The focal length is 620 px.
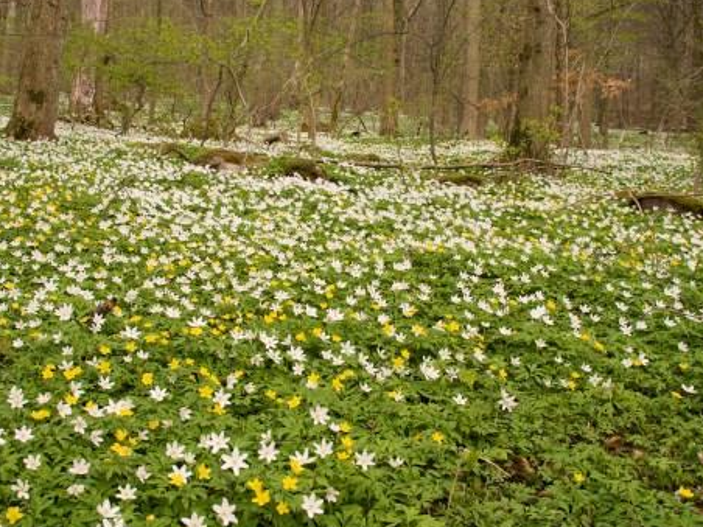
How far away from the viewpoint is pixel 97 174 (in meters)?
9.12

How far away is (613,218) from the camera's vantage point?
884 cm

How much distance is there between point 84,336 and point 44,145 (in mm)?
9576

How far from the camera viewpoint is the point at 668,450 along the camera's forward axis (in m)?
3.55

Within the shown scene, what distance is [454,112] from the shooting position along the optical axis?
1435 inches

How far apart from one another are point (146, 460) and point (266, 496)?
67 cm

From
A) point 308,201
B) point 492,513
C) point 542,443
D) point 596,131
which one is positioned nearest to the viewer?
point 492,513

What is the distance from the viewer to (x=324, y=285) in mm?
5378

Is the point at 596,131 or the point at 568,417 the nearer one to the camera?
the point at 568,417

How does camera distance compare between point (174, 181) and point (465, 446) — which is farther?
point (174, 181)

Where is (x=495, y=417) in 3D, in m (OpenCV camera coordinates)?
(0.84, 0.91, 3.73)

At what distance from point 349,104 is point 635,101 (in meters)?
22.8

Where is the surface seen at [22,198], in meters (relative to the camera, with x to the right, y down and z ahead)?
(-4.01, -0.80, 7.22)

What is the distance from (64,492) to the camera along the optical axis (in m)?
2.64

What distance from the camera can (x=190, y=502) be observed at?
8.82 ft

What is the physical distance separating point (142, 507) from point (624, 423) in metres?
2.74

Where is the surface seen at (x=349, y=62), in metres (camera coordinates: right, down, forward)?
(-0.11, -7.32, 22.44)

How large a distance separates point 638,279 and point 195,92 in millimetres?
19806

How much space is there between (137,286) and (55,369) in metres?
1.51

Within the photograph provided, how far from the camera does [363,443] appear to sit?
125 inches

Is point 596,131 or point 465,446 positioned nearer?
point 465,446

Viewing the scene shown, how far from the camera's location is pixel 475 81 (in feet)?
80.8

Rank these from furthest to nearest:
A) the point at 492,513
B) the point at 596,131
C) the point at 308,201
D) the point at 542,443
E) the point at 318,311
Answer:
the point at 596,131
the point at 308,201
the point at 318,311
the point at 542,443
the point at 492,513
